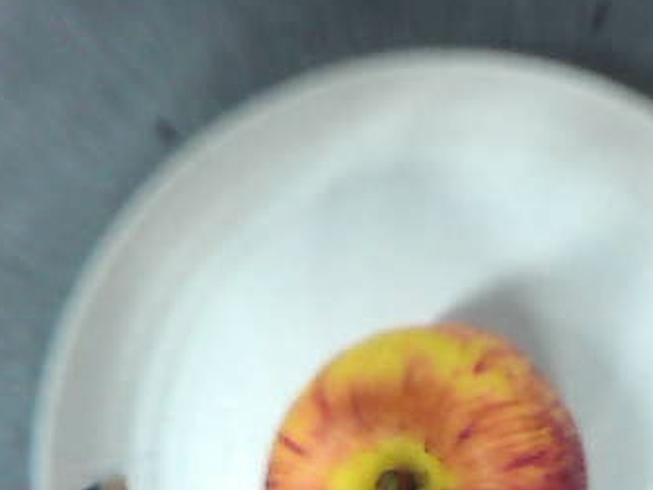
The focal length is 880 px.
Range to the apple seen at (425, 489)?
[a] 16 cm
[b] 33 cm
[a]

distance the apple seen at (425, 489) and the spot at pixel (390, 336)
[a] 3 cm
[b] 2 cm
[a]

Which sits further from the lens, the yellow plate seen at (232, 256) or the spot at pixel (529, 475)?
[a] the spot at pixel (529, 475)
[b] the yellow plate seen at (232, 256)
[b]

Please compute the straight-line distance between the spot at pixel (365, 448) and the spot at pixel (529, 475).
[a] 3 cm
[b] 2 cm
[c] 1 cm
[a]

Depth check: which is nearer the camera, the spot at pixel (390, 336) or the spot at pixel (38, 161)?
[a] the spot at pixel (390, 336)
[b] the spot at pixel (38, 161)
[a]

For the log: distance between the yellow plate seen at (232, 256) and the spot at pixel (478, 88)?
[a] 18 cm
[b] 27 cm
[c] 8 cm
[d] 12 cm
[c]

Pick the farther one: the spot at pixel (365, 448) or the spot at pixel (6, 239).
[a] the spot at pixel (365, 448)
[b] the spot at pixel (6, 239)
[b]

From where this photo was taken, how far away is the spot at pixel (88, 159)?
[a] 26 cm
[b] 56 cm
[a]

